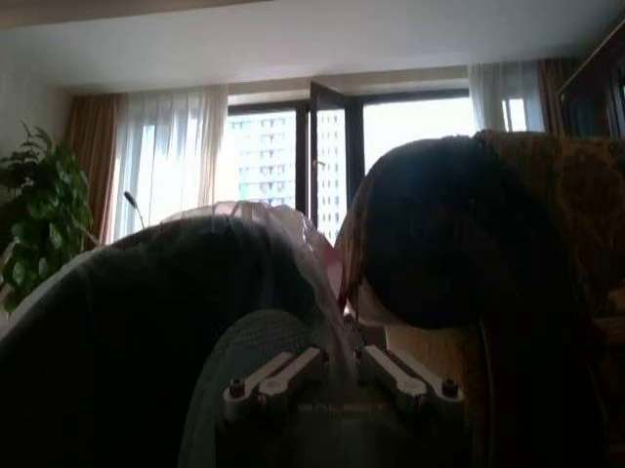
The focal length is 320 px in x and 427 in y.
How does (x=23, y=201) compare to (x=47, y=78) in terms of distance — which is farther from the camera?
(x=47, y=78)

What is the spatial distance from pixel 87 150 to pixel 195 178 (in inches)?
45.75

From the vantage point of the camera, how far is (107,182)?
323.5cm

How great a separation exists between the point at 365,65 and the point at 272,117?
110.2 cm

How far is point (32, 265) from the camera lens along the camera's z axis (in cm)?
238.0

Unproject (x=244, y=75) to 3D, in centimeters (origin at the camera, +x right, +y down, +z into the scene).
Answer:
(-70.5, -123.4, 315.2)

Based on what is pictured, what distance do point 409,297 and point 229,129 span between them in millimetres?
3457

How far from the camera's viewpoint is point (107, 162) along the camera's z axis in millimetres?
3267

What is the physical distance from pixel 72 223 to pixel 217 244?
3069mm

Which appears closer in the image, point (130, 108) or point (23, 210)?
point (23, 210)

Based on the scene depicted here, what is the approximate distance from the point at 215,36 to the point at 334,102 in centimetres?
127.4

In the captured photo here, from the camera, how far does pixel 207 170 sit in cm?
322.8

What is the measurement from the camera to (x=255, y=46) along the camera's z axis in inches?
108.68

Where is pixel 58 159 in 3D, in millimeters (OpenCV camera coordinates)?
(-2048, -485, 2510)

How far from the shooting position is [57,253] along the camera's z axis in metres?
2.48

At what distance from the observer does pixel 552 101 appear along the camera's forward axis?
2853 mm

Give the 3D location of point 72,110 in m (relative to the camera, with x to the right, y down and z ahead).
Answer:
(-2.561, -1.030, 3.327)

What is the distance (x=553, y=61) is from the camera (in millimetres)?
2916

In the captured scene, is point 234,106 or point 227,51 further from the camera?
point 234,106

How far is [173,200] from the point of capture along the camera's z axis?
127.61 inches

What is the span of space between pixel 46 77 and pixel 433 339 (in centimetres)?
402.9
